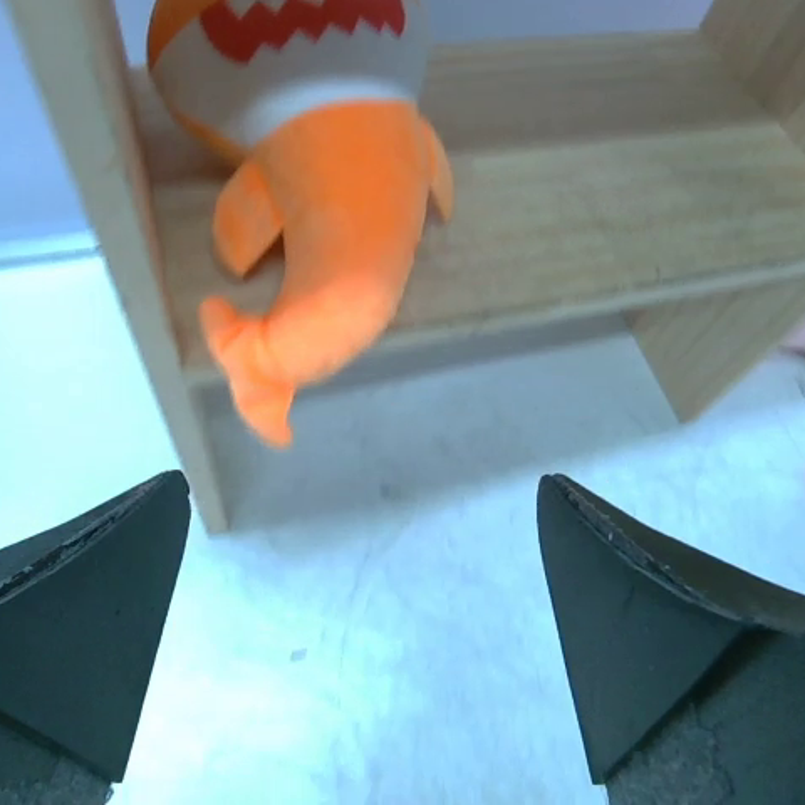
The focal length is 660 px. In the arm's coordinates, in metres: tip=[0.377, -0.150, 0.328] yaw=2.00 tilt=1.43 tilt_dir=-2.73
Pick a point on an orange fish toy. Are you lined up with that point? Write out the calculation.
Orange fish toy: pixel (299, 91)
Where the gripper would land, going straight down: (319, 688)
Offset right in the picture ≈ -0.028 m
Offset up in the picture ≈ 0.169 m
Picture right, in the arm's axes = (cos(yaw), sin(yaw)) = (cos(2.00), sin(2.00)) = (-0.416, 0.909)
Picture up, in the arm's axes = (-sin(yaw), cos(yaw)) = (-0.909, -0.416)
Move = offset right × picture right + offset up × picture up = -0.028 × (-0.416, 0.909) + 0.169 × (-0.909, -0.416) = (-0.142, -0.096) m
Goal = tip + move = (0.377, -0.150) + (-0.142, -0.096) = (0.235, -0.246) m
Length of the move = √((-0.142)² + (-0.096)²) = 0.171 m
Lined up (within 0.02 m)? 0.171 ≥ 0.02, so no
